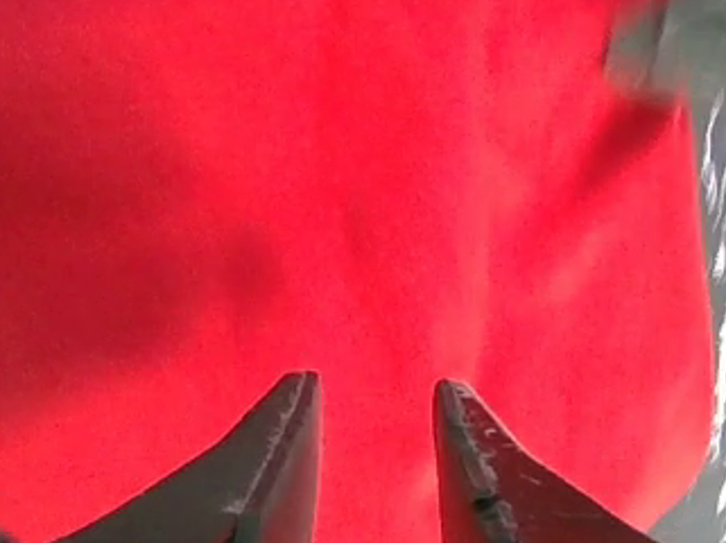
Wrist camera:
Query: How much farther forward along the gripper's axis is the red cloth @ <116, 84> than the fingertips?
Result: 1.6 inches
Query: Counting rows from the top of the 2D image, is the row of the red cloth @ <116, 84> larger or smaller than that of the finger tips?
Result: smaller
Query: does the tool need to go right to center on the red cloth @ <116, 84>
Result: nope
